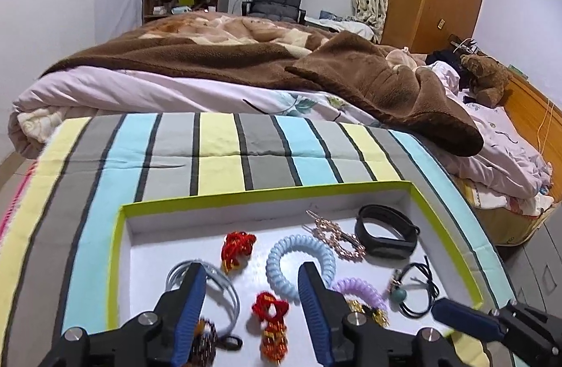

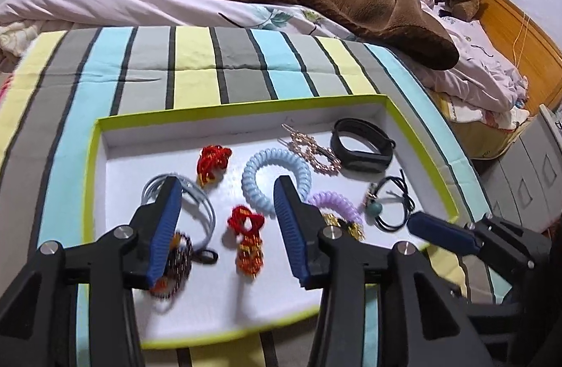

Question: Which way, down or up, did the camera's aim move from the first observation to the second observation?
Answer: down

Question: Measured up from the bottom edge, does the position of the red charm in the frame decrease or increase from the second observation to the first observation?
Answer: decrease

